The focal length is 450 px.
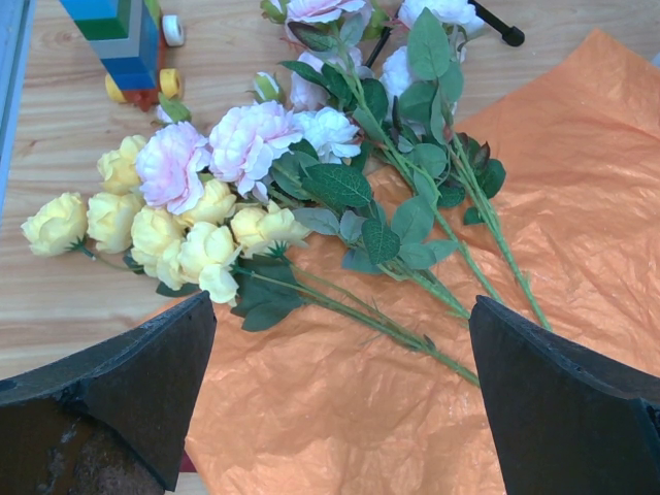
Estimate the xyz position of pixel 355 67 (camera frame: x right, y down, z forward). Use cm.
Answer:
(2.2, -15.7, 38.9)

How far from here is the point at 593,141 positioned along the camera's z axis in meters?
0.404

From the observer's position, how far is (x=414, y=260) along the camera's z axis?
0.322 metres

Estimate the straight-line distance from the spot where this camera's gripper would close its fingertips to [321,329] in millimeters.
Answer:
215

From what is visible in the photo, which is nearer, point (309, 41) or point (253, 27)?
point (309, 41)

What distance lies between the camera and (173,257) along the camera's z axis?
1.075 feet

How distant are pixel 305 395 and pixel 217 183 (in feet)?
0.568

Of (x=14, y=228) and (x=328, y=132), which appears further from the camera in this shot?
(x=14, y=228)

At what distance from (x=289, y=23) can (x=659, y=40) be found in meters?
0.396

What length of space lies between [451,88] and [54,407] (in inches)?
14.77

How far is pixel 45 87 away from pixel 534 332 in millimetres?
495

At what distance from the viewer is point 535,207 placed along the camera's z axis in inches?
15.24

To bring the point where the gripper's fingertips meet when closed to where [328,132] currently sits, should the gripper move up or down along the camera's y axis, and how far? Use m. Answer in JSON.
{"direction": "up", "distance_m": 0.112}

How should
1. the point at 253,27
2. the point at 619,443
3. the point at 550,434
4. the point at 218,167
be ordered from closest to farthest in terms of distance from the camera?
the point at 619,443 < the point at 550,434 < the point at 218,167 < the point at 253,27

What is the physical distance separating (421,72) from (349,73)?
6.3 centimetres

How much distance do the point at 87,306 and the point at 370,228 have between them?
0.789ft

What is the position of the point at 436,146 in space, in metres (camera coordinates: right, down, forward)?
(0.091, -0.085, 0.375)

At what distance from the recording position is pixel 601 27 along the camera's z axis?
46.5 centimetres

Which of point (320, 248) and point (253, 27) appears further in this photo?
point (253, 27)

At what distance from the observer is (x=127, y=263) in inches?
14.67

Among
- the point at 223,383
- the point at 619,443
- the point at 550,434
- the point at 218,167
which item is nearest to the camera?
the point at 619,443

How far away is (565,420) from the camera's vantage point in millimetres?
84

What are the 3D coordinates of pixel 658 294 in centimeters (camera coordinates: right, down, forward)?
(27.7, 4.0, 36.1)

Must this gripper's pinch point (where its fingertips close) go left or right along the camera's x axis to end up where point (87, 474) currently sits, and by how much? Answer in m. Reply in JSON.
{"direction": "left", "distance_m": 0.045}

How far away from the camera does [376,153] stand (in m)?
0.401

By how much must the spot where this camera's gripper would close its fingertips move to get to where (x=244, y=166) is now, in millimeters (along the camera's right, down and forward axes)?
(-63, -76, 165)

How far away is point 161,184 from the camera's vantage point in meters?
0.317
